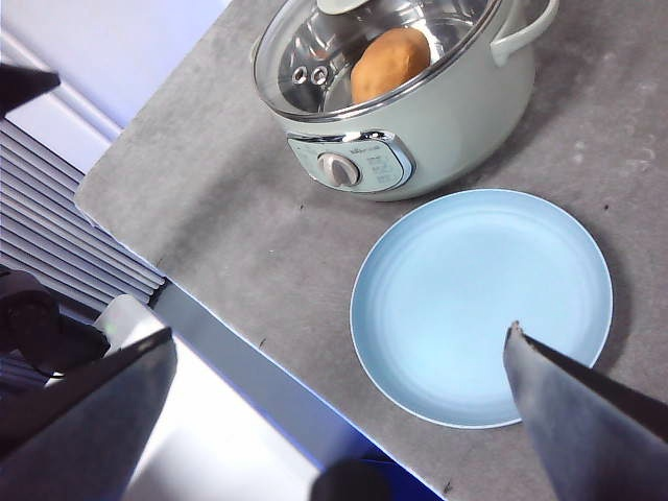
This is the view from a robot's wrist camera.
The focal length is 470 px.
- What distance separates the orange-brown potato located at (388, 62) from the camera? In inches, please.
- 16.9 in
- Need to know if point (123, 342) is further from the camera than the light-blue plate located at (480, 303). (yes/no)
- Yes
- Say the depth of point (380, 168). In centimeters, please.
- 39.9 cm
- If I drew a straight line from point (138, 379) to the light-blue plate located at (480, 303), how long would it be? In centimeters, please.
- 31.7 cm
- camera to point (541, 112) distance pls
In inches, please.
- 17.7 in
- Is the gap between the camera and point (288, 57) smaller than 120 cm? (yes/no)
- Yes
